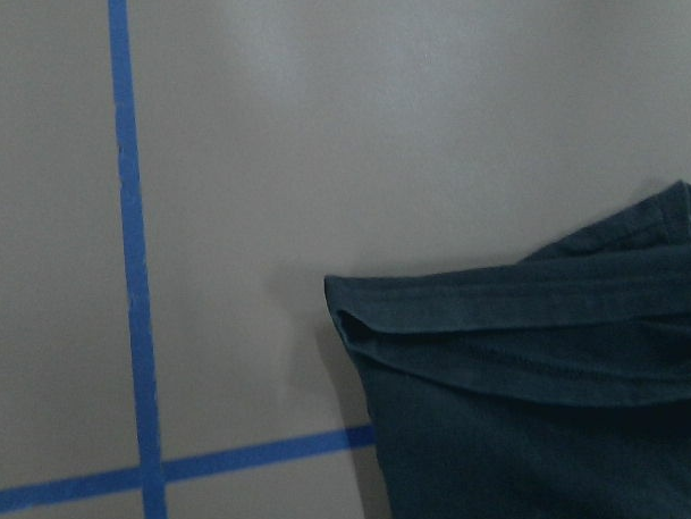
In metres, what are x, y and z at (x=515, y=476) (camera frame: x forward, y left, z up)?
(0.245, -0.079, -0.101)

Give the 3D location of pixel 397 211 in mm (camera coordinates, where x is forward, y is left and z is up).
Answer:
(285, -28, 26)

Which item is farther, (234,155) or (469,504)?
(234,155)

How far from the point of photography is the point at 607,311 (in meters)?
0.274

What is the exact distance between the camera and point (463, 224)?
0.944ft

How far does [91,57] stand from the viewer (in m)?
0.287

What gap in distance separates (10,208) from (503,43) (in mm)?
290

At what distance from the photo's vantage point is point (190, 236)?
26.6 centimetres

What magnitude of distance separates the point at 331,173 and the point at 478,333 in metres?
0.113

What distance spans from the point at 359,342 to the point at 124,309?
114 millimetres

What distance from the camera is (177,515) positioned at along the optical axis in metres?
0.231

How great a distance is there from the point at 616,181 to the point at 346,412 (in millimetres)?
205

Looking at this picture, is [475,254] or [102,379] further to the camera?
[475,254]

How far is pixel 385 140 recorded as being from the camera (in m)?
0.296

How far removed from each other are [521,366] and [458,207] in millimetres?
90

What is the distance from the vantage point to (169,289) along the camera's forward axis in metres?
0.257

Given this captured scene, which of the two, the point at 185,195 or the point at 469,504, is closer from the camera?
the point at 469,504

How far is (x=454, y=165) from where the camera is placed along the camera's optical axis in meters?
0.297

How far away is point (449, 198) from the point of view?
0.954ft

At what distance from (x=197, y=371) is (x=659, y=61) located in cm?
33.6

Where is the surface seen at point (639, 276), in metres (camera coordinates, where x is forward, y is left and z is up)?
(0.283, -0.157, -0.009)
